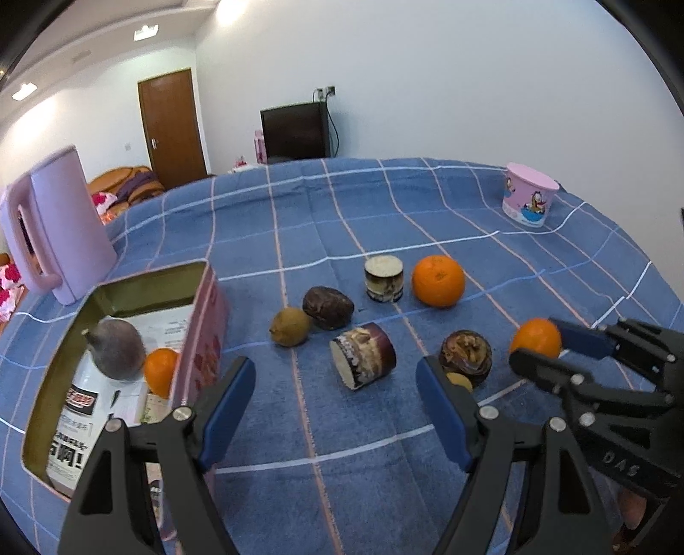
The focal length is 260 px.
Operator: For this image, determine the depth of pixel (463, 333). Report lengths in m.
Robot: About 0.157 metres from the camera.
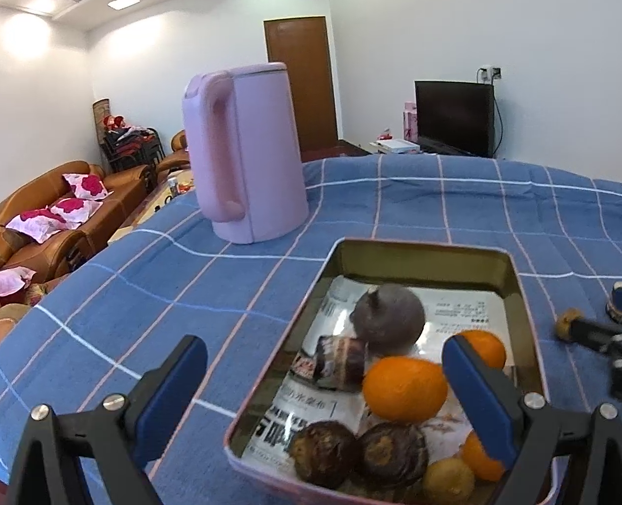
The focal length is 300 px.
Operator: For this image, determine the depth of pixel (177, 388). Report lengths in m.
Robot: About 0.080 metres from the camera.
